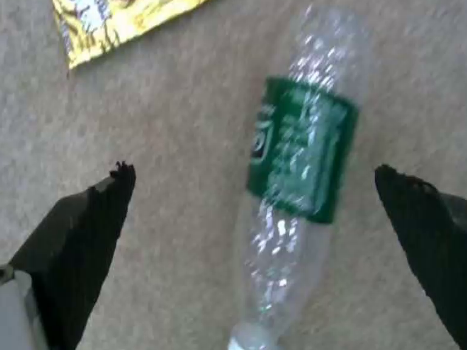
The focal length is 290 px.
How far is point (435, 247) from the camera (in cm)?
9.1
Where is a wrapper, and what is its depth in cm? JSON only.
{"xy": [110, 0], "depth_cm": 22.6}
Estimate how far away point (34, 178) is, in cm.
25.3
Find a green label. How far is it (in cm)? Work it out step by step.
Location: (305, 124)
Edges: (254, 139), (345, 161)
Span in the image = sqrt((345 - 254)^2 + (161 - 139)^2) = 94 px
True span: about 5.4 cm
Distance from the camera = focal length * true span / span in the image = 290 * 5.4 / 94 = 16.7 cm
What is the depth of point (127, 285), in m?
0.24
